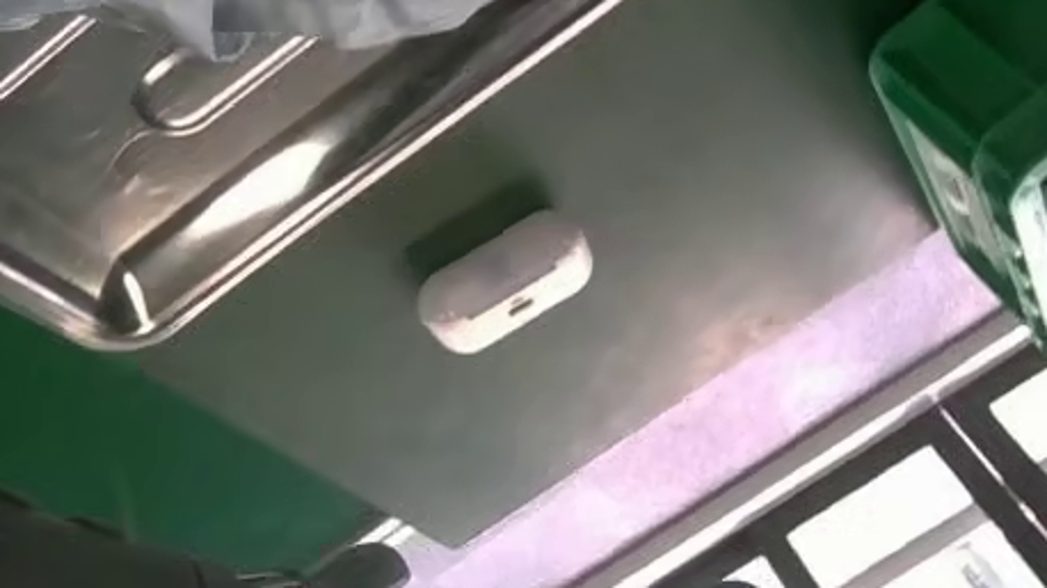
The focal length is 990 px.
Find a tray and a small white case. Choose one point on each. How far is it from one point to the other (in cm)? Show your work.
Tray: pixel (241, 213), depth ≈ 29.7 cm
Small white case: pixel (506, 282), depth ≈ 46.1 cm
Offset in the image plane ≈ 7.8 cm
Depth offset = 46.1 - 29.7 = 16.4 cm
Distance = √(offset in the image plane² + depth offset²) = √(7.8² + 16.4²) = 18.2 cm
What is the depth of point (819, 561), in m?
2.659
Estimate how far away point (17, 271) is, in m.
0.282
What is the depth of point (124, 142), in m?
0.274
